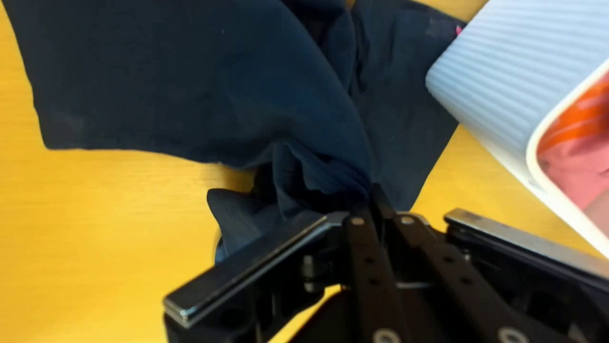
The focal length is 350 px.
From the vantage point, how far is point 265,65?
0.876ft

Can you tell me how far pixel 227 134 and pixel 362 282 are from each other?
0.248 meters

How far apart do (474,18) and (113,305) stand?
1.605 ft

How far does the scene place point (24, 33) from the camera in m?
0.274

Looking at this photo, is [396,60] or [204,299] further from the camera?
[396,60]

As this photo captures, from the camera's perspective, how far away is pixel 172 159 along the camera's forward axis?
343mm

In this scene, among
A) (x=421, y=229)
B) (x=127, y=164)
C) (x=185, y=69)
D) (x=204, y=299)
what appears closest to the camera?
(x=204, y=299)

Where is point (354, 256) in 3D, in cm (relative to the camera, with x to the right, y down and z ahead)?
(1.4, 2.4, 9.9)

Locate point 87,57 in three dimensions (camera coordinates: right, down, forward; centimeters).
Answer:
(-17.6, -9.3, 28.2)

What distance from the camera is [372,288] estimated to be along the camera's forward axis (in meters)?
0.085

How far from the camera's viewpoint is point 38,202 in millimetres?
353

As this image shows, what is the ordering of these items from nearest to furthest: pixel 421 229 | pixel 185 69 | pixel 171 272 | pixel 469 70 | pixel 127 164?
pixel 421 229, pixel 469 70, pixel 185 69, pixel 127 164, pixel 171 272

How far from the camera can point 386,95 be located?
0.319 meters

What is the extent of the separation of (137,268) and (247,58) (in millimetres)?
276

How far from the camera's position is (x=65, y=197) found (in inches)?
13.91

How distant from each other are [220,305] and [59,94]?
0.964 ft

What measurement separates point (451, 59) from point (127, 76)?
0.879 feet

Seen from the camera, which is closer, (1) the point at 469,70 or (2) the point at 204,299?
(2) the point at 204,299

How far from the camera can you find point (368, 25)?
0.290 meters

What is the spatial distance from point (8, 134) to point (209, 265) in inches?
9.06

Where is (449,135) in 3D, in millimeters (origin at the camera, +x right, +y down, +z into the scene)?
(140, -37, 342)

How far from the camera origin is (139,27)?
0.275m

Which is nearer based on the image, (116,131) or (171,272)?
(116,131)
